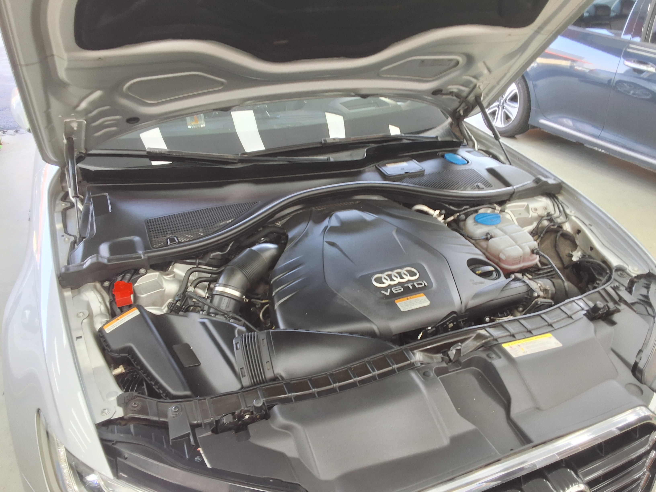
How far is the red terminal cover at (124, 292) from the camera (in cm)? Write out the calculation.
Opposite edges: (121, 280), (121, 306)
Actual size ≈ 6.1 cm
Size in pixels = 306 − 280 = 26 px
Focal length ≈ 530 px
Distance = focal length × actual size ÷ size in pixels = 530 × 6.1 ÷ 26 = 124.3 cm
